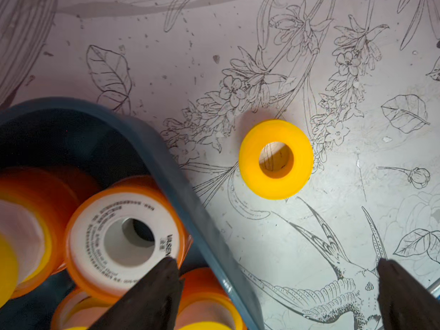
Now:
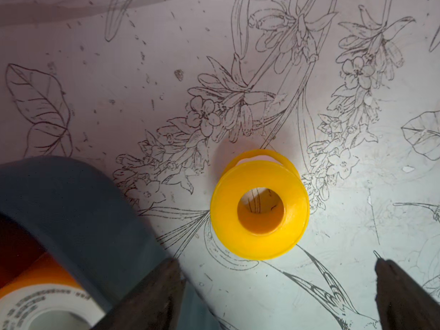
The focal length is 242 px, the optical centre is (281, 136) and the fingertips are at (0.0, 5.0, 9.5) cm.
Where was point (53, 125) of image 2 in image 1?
[118, 93]
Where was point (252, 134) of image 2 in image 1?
[269, 107]
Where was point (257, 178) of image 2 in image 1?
[276, 134]
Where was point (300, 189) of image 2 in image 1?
[307, 146]
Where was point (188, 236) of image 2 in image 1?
[215, 188]
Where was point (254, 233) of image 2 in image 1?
[272, 178]
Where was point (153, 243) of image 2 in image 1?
[191, 191]
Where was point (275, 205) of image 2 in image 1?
[284, 165]
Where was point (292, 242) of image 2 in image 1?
[301, 186]
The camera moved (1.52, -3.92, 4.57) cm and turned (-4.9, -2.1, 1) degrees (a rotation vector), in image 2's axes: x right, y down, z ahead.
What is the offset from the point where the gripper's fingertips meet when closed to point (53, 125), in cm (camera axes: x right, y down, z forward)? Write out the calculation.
Same point in image 1: (118, 93)
Lens distortion: small
Without the rotation = (118, 93) rotated by (4.9, 2.1, -1) degrees = (127, 75)
Disparity in x = 127 - 53 = 74 px
Pixels from centre = 127 - 281 = -154 px
Depth = (focal length * move right - pixels from centre * move ahead) / disparity = (242 * 1.52 - (-154) * 4.57) / 74 = (367.84 - (-703.78)) / 74 = 1071.62 / 74 = 14.5 cm
Right of the camera = (x - centre x) * depth / focal length = (53 - 281) * 14.5 / 242 = -13.7 cm
Down from the camera = (y - centre y) * depth / focal length = (125 - 136) * 14.5 / 242 = -0.7 cm
From the fingertips = (right, down, depth) - fingertips = (-13.7, -0.7, 14.5) - (0.0, 5.0, 9.5) = (-13.7, -5.7, 5.0) cm
Is that point where the fingertips would close? no
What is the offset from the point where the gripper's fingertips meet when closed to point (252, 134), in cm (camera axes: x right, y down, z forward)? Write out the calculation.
Same point in image 1: (269, 107)
Lens distortion: small
Without the rotation = (269, 107) rotated by (4.9, 2.1, -1) degrees = (277, 86)
Disparity in y = 86 - 134 = -48 px
Pixels from centre = 86 - 136 = -50 px
Depth = (focal length * move down - pixels from centre * move ahead) / disparity = (242 * (-3.92) - (-50) * 4.57) / (-48) = (-948.64 - (-228.5)) / (-48) = -720.14 / (-48) = 15.0 cm
Right of the camera = (x - centre x) * depth / focal length = (252 - 281) * 15.0 / 242 = -1.8 cm
Down from the camera = (y - centre y) * depth / focal length = (134 - 136) * 15.0 / 242 = -0.1 cm
From the fingertips = (right, down, depth) - fingertips = (-1.8, -0.1, 15.0) - (0.0, 5.0, 9.5) = (-1.8, -5.1, 5.5) cm
Is that point where the fingertips would close? no
